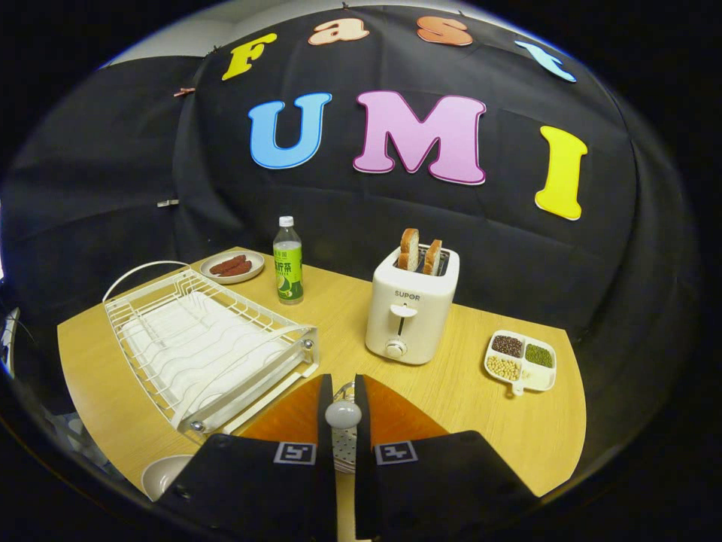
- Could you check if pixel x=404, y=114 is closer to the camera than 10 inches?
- no
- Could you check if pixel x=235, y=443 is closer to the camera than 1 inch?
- no
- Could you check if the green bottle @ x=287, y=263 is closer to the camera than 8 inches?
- no
